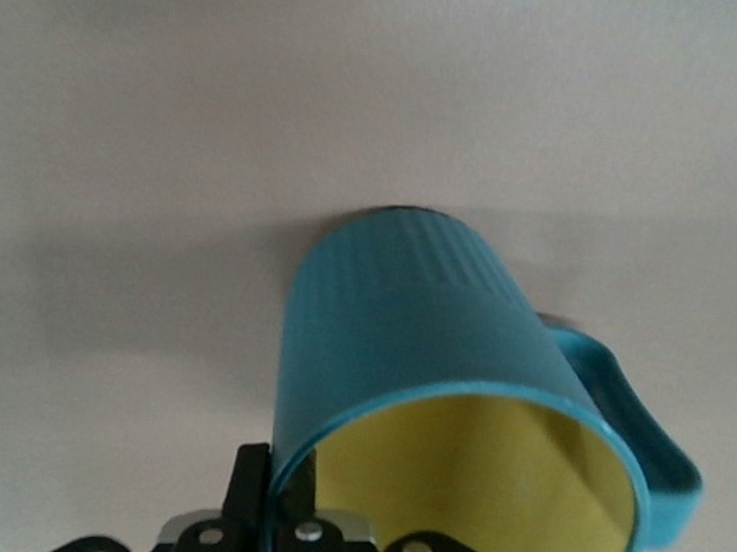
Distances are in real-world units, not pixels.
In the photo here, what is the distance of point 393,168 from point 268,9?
2.31 inches

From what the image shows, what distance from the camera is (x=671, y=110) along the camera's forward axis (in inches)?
7.68

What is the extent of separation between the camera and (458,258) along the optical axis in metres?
0.18

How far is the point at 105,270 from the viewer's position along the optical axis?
210 millimetres

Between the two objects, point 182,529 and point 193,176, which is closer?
point 182,529

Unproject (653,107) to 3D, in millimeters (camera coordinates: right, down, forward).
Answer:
(83, -49, 194)

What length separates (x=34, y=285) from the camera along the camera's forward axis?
211mm

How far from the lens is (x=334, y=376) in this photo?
0.14m

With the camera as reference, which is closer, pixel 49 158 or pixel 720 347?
pixel 49 158

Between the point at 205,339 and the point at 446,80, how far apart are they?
117 millimetres

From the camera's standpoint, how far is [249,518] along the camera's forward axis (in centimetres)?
12.8

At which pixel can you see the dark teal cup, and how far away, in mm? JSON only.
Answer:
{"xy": [424, 324], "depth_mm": 148}

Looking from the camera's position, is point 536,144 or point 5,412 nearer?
point 536,144

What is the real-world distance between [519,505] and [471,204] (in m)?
0.09

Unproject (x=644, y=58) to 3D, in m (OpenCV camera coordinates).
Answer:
(0.078, -0.062, 0.187)

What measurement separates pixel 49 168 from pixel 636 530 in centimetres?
18.4

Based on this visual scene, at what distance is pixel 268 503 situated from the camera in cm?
13.7

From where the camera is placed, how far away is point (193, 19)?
0.571ft
